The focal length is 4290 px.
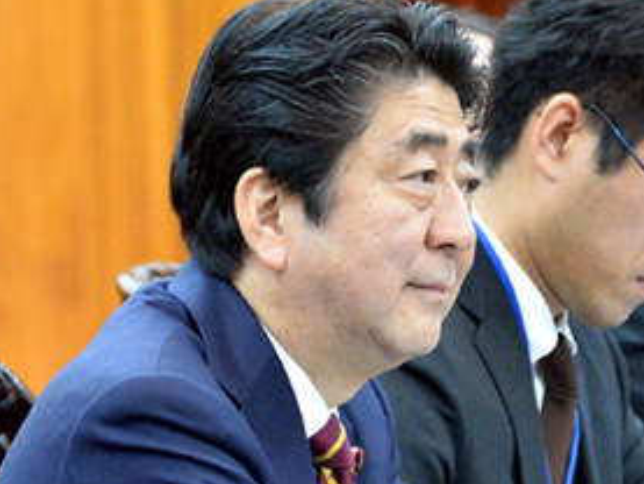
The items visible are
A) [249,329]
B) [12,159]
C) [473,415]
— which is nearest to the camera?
[249,329]

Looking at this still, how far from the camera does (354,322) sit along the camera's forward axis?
3743 mm

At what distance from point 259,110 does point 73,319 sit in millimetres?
6428

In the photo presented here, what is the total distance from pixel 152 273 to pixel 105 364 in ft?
7.83

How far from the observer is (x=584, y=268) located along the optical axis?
4932 millimetres

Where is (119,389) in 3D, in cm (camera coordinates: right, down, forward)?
(-16, 12, 344)

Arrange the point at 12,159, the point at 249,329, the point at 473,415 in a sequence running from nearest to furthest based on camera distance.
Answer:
the point at 249,329 < the point at 473,415 < the point at 12,159

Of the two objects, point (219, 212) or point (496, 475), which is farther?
point (496, 475)

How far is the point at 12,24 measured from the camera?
32.5 ft

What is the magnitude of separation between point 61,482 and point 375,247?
1.45 feet

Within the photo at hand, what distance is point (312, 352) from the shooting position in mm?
3768

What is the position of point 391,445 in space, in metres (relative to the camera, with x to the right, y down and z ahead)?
(0.07, 0.20, 4.14)

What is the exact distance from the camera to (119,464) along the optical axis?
3404 mm

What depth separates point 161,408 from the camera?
3.43 meters

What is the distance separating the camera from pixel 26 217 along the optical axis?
10.1m

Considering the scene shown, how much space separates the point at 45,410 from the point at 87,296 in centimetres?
665

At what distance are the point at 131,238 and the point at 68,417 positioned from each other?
682 centimetres

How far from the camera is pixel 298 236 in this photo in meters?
3.75

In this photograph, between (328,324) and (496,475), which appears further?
(496,475)

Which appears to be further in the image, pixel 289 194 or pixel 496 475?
pixel 496 475

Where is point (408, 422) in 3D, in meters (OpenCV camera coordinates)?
(0.09, 0.19, 4.54)

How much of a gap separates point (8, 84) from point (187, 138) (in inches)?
241

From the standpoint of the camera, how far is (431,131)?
3825 mm
